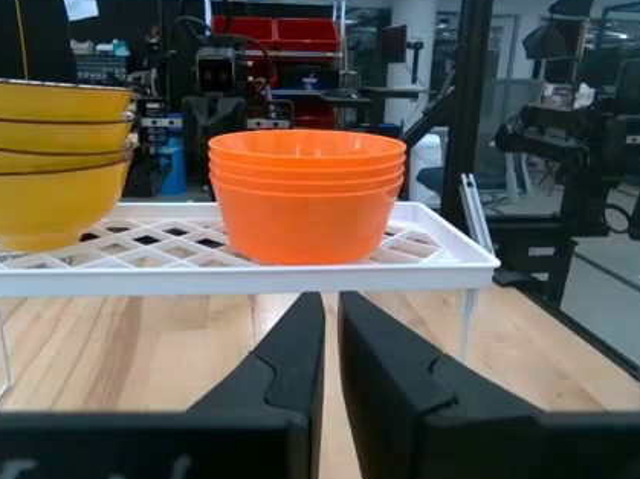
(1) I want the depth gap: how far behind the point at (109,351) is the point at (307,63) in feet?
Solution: 12.8 feet
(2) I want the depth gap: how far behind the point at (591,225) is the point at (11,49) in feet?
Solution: 10.4 feet
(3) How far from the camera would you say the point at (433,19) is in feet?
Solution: 14.8 feet
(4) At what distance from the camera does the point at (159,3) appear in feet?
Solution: 13.4 feet
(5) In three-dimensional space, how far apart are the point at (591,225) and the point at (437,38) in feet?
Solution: 13.6 feet
